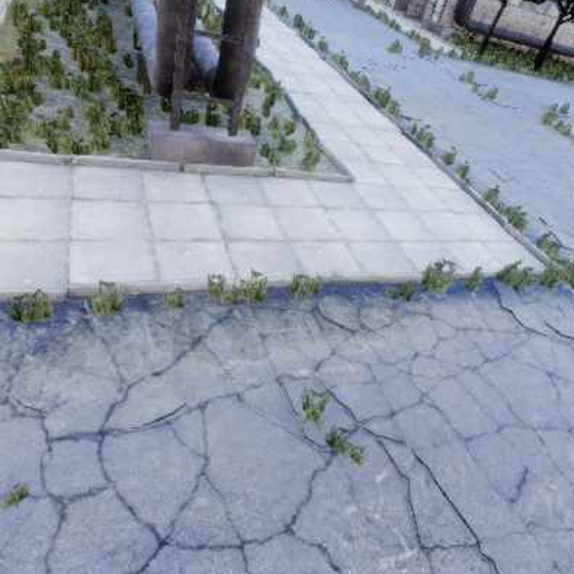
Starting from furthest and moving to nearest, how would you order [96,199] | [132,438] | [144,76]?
[144,76], [96,199], [132,438]

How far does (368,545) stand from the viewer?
4.01 metres

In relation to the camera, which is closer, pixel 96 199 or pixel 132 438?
pixel 132 438

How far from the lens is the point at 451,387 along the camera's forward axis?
221 inches

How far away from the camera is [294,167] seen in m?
9.30

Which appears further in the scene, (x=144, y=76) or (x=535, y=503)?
(x=144, y=76)

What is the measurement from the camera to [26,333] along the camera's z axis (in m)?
4.97

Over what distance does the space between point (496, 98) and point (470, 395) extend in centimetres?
1752

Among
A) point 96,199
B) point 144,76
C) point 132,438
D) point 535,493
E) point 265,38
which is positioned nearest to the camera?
point 132,438

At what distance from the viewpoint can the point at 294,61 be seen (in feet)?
50.8

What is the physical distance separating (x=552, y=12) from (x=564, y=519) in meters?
41.8

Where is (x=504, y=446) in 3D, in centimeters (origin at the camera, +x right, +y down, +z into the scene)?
(246, 179, 509)

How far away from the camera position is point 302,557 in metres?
3.85

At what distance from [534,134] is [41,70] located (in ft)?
49.9

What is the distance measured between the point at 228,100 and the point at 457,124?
376 inches

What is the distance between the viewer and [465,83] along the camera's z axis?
779 inches

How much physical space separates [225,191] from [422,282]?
3.63 m

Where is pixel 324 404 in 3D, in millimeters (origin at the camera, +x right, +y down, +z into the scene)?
(403, 1192, 4769)

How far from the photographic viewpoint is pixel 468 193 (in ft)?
33.7

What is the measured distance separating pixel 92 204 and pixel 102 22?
978cm

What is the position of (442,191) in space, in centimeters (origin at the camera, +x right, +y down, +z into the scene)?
(352, -216, 1011)

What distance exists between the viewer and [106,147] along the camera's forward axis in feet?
26.6
